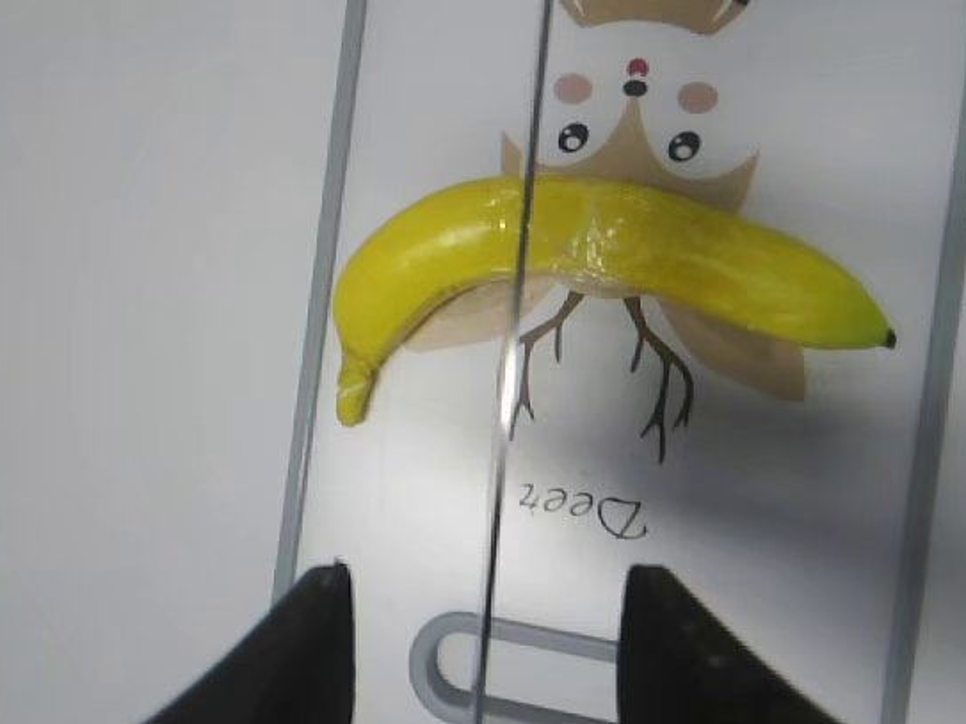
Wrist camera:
What lateral offset do the fingertips have to make up to be aligned with the banana in centimetres? Answer in a sentence.
Answer:
That's 4.8 cm to the right.
Should the arm shift up or down, in the image from its camera, to be aimed at the banana? Tell me briefly.
Answer:
Up, in its own frame.
Tell me the along-axis distance from the gripper's tips to the banana. Answer in centimetres. Tell me briefly.
Answer:
Something like 16.9 cm.
